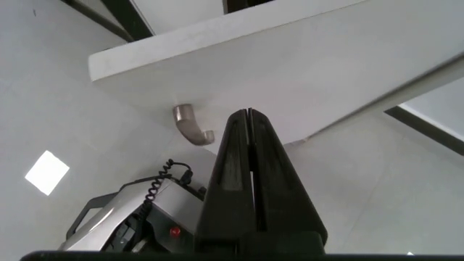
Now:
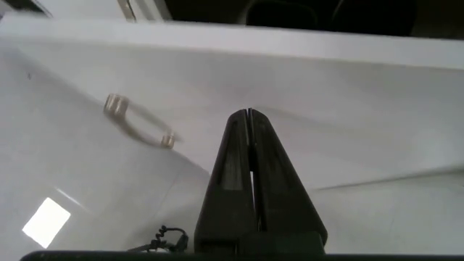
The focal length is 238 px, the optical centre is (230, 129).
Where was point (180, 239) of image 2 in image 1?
[185, 174]
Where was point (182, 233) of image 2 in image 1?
[187, 169]
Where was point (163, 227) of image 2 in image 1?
[170, 160]
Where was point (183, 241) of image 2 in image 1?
[188, 176]
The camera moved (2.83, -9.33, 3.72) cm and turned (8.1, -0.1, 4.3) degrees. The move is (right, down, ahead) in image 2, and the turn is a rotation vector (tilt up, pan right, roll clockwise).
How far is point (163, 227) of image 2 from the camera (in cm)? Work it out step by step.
Same point in image 1: (170, 160)
Lens distortion: small
Corrected for the turn = (170, 160) rotated by (-8.1, 0.1, -4.3) degrees = (172, 200)
Disparity in y = 200 − 227 = -27 px
Pixels from centre = 200 − 129 = 71 px
Depth = (focal length × move down − pixels from centre × move ahead) / disparity = (238 × (-9.33) − 71 × 3.72) / (-27) = (-2220.54 − 264.12) / (-27) = -2484.66 / (-27) = 92.0 cm
